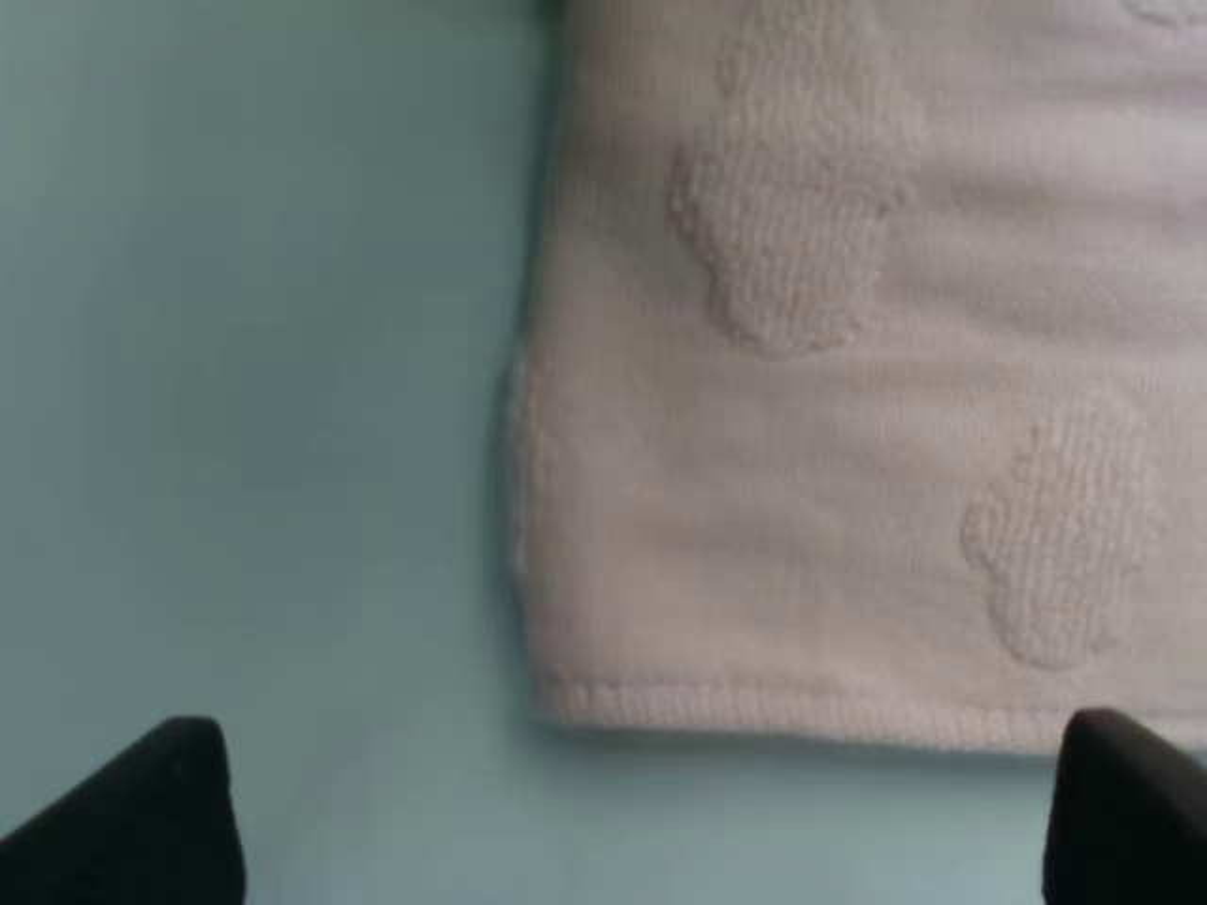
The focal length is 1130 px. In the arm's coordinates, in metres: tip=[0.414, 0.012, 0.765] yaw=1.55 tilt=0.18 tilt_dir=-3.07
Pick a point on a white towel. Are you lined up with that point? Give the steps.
White towel: at (860, 376)
Where the gripper would land: (639, 646)
Offset right in the image ≈ 0.029 m
Offset up in the image ≈ 0.035 m
Image right, in the arm's axes = (cos(yaw), sin(yaw)) = (cos(1.55), sin(1.55)) = (0.021, 1.000)
Image up, in the arm's axes = (-sin(yaw), cos(yaw)) = (-1.000, 0.021)
Move = offset right × image right + offset up × image up = 0.029 × (0.021, 1.000) + 0.035 × (-1.000, 0.021) = (-0.034, 0.030) m
Target = tip + move = (0.414, 0.012) + (-0.034, 0.030) = (0.380, 0.042) m
Length of the move = √((-0.034)² + 0.030²) = 0.045 m
Lined up (within 0.02 m)? 0.045 ≥ 0.02, so no
